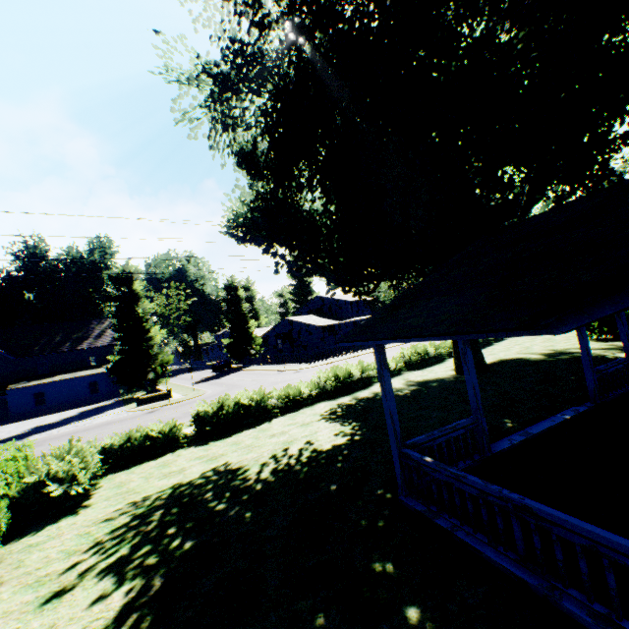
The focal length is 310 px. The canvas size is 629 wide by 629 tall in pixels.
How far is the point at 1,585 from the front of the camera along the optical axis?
6.32 meters

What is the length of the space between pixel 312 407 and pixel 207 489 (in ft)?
26.2

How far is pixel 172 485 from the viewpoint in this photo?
31.9ft

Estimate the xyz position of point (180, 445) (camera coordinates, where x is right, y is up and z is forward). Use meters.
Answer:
(-5.86, -5.73, 13.73)

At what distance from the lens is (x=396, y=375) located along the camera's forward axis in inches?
819

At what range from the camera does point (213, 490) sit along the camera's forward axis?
8.81 meters

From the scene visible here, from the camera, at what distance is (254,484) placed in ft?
28.9

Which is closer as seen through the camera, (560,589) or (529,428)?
(560,589)

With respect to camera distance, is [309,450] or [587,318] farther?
[309,450]

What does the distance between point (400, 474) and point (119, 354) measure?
3788 centimetres

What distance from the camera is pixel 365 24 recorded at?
543 inches

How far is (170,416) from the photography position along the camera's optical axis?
2080 centimetres

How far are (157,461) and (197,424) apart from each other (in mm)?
2355

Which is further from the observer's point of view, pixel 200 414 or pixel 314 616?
pixel 200 414

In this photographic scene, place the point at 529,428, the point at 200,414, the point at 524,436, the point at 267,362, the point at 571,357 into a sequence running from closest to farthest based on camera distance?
the point at 524,436 < the point at 529,428 < the point at 200,414 < the point at 571,357 < the point at 267,362

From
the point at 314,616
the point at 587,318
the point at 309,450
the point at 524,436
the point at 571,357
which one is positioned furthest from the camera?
the point at 571,357

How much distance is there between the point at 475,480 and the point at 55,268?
65574mm

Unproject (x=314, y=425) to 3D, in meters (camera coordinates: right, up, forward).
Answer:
(0.02, -4.66, 13.24)

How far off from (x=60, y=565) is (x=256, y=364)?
147ft

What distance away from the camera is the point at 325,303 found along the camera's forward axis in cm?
5816

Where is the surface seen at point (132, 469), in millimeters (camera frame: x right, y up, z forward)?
(-6843, -5810, 11805)

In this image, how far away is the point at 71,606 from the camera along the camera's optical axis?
539 centimetres

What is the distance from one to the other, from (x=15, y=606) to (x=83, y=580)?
1.02 metres
